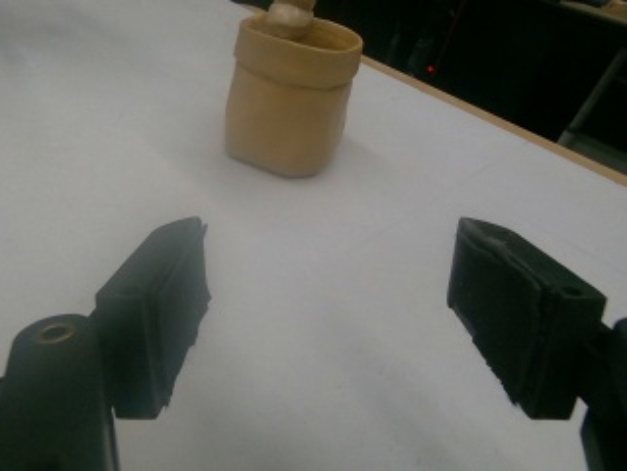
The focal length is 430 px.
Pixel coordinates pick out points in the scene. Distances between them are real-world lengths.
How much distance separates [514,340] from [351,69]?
0.610 ft

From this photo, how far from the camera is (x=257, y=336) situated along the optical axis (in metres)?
0.164

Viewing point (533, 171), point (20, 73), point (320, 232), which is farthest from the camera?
point (533, 171)

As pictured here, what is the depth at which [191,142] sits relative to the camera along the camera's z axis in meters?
0.268

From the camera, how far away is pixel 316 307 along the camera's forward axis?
18.2cm

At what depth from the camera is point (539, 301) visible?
7.2cm

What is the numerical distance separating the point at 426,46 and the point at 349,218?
1.848 metres

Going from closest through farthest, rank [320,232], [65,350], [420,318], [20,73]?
[65,350] < [420,318] < [320,232] < [20,73]

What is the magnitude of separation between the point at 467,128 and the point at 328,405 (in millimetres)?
326

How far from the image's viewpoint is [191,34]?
17.46 inches

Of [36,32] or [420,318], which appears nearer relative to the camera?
[420,318]

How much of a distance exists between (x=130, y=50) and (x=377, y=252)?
11.81 inches

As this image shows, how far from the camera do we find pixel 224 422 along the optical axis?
13.4 centimetres

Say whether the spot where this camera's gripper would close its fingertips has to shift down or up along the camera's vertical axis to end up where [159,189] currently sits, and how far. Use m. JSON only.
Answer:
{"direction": "up", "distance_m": 0.031}

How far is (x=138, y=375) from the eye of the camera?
7.1cm

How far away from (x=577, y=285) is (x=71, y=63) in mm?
368

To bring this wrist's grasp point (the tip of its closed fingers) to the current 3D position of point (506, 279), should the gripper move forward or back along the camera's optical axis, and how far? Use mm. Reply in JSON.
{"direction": "back", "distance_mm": 32}

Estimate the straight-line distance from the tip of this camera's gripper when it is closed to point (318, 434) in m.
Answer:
0.064

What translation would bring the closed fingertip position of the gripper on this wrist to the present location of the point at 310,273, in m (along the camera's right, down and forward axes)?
(-0.005, 0.011, 0.086)

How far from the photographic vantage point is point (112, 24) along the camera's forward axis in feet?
1.351

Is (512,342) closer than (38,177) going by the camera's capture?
Yes

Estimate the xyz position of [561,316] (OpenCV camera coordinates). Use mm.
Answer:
(40, 13, 69)

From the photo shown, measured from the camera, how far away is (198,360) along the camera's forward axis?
0.150 meters

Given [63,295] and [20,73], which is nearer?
[63,295]

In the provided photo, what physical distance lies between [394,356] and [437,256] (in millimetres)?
78

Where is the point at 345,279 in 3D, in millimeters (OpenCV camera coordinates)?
(15, 21, 200)

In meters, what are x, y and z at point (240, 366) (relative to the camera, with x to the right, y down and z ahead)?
(-0.026, 0.047, 0.152)
